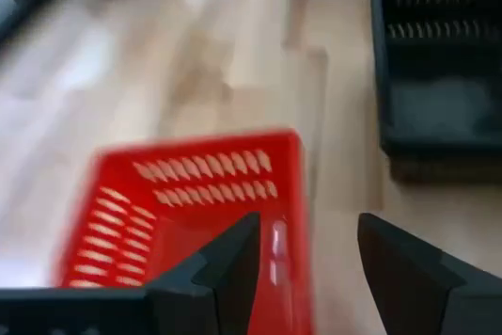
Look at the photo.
how much to move the arm left or right and up or down so it lines up with the black basket near x=479, y=56
=> 15.2 cm to the right, 6.0 cm up
Tell me how much farther the gripper must advance to line up with the black basket near x=479, y=56.
=> around 17.0 cm
Give me the fingertip distance to the red basket near x=172, y=192.
=> around 11.9 cm
